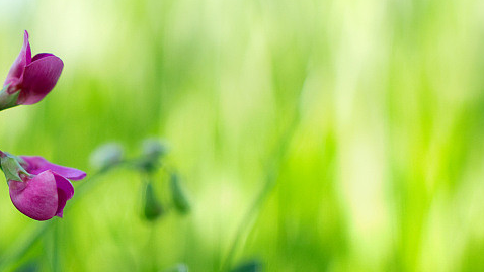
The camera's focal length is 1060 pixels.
From the viewpoint of this photo, the pea flower at (38,185) is 18.3cm away.
The real-world width of the pea flower at (38,185) is close to 1.3cm.
